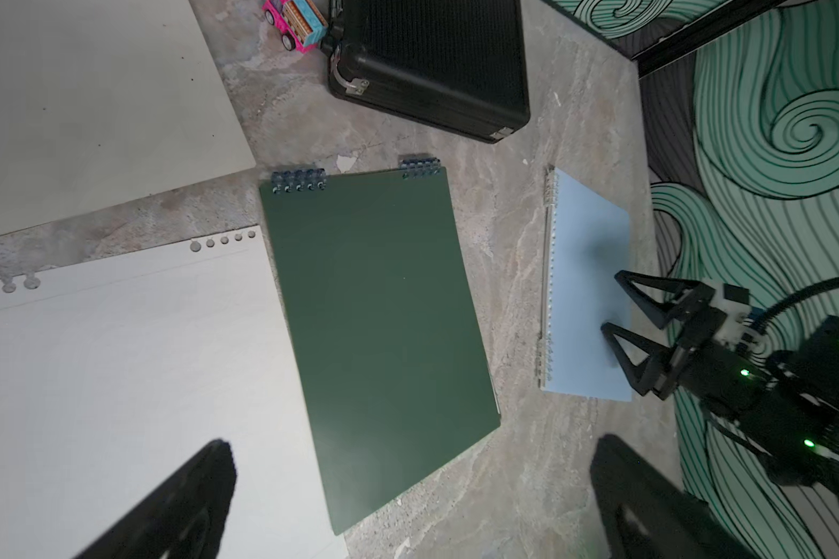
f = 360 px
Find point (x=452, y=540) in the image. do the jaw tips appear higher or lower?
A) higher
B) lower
A
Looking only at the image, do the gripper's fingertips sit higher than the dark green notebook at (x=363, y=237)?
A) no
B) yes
A
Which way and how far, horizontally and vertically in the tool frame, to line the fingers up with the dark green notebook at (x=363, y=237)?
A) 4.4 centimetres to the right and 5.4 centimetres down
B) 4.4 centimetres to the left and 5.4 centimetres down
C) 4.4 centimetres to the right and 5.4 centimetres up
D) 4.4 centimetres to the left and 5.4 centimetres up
B
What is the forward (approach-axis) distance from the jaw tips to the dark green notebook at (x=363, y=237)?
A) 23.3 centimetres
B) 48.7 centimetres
A
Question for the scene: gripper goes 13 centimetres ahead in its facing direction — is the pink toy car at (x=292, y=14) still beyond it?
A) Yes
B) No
A
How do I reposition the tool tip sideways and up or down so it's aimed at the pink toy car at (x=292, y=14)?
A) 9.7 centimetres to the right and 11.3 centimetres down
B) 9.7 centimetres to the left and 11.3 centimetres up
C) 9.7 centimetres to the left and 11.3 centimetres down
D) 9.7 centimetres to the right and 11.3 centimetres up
B
